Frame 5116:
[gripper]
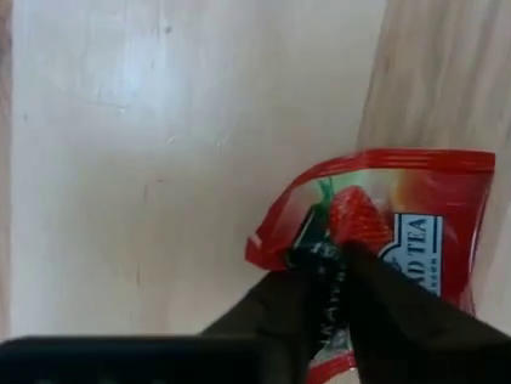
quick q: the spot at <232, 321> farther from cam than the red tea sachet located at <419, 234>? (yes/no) no
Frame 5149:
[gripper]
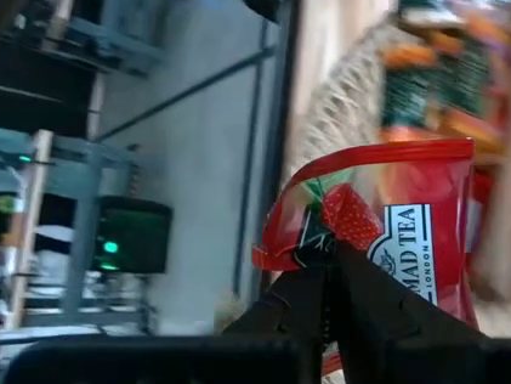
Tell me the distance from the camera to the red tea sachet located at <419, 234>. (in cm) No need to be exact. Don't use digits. ten centimetres
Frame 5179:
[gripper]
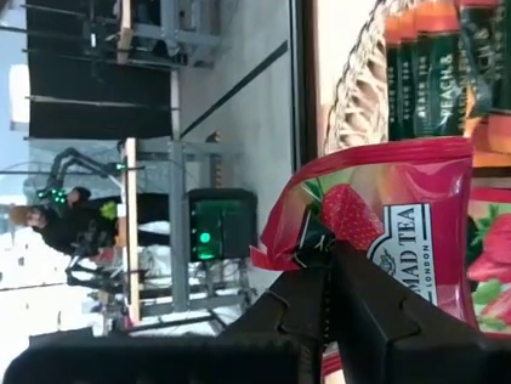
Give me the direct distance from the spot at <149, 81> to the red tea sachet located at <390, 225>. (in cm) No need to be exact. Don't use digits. four hundred centimetres
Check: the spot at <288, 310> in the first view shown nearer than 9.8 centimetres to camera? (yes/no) yes
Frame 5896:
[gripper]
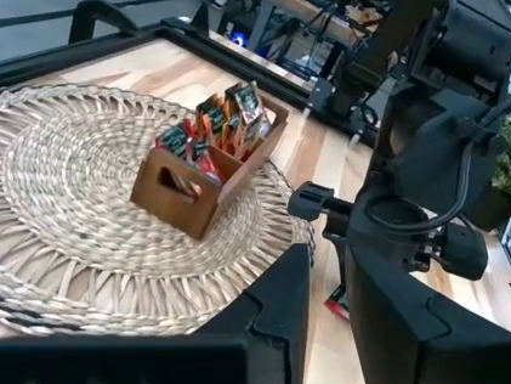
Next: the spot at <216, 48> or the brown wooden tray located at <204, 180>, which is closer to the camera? the brown wooden tray located at <204, 180>
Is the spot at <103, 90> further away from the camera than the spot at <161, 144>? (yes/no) yes
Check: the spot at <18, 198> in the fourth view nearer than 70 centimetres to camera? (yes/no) yes
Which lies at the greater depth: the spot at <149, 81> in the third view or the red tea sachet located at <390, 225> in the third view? the spot at <149, 81> in the third view
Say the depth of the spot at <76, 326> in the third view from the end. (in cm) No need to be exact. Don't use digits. two hundred fifty-nine centimetres
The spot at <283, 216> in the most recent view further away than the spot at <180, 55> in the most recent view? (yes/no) no
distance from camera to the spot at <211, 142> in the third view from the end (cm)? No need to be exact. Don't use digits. two hundred forty-three centimetres
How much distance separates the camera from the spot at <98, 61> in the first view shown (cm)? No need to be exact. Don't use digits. ten centimetres
